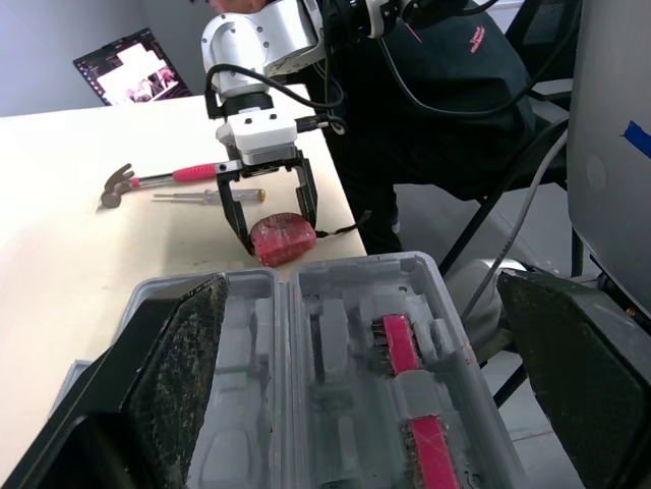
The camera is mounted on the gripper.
Question: Which one is deeper in the image, point (402, 287) or the thin screwdriver @ (189, 196)?
Answer: thin screwdriver @ (189, 196)

Question: Checking: how far is point (602, 153) from my camera right now? Measure in mm. Just the number.
Answer: 209

Question: What's the distance from my viewpoint to point (382, 380)? Measure in mm. Just the number.
Answer: 252

Question: Estimate the distance that separates point (537, 303) and the thin screwdriver @ (189, 196). Measure in mm. Just the number.
Answer: 418

